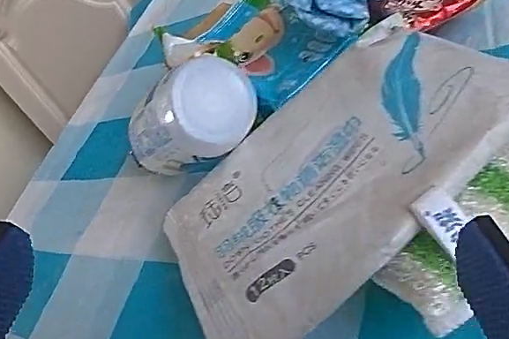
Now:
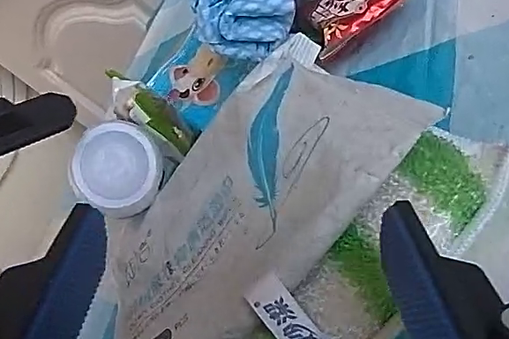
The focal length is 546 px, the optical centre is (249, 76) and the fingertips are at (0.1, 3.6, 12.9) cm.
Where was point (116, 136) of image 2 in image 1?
[217, 72]
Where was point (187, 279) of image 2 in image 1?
[304, 211]
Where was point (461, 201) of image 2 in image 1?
out of view
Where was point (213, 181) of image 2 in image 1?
[332, 122]
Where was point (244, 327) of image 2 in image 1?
[401, 242]
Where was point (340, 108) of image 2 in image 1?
[479, 62]
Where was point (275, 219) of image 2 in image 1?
[422, 148]
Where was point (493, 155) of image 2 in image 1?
out of view
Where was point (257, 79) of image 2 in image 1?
[373, 39]
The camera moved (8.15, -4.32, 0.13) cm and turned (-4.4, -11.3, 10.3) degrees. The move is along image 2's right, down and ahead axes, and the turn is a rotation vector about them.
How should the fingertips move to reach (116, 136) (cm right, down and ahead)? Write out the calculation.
Same point in image 1: (217, 72)
Lens distortion: small
Corrected for the turn = (217, 72) rotated by (4.4, 11.3, -10.3) degrees = (321, 26)
Shift in x = 321 - 116 = 205 px
Pixels from centre = 321 - 249 = 72 px
Depth = (focal length * move right - pixels from centre * move ahead) / shift = (546 * 8.15 - 72 * 0.13) / 205 = (4449.9 - 9.36) / 205 = 4440.54 / 205 = 21.7 cm
Right of the camera ≈ -5.4 cm
Down from the camera ≈ 2.5 cm
Offset = (right, down, depth) - fingertips = (-5.4, 2.5, 21.7) - (0.1, 3.6, 12.9) = (-5.5, -1.1, 8.8) cm
Between the fingers? no
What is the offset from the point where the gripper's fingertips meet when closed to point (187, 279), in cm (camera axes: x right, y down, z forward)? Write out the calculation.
Same point in image 1: (304, 211)
Lens distortion: noticeable, but triangulation still works here
Corrected for the turn = (304, 211) rotated by (4.4, 11.3, -10.3) degrees = (435, 150)
Shift in x = 435 - 187 = 248 px
Pixels from centre = 435 - 249 = 186 px
Depth = (focal length * move right - pixels from centre * move ahead) / shift = (546 * 8.15 - 186 * 0.13) / 248 = (4449.9 - 24.18) / 248 = 4425.72 / 248 = 17.8 cm
Right of the camera ≈ -2.2 cm
Down from the camera ≈ 7.0 cm
Offset = (right, down, depth) - fingertips = (-2.2, 7.0, 17.8) - (0.1, 3.6, 12.9) = (-2.3, 3.4, 4.9) cm
Between the fingers? no
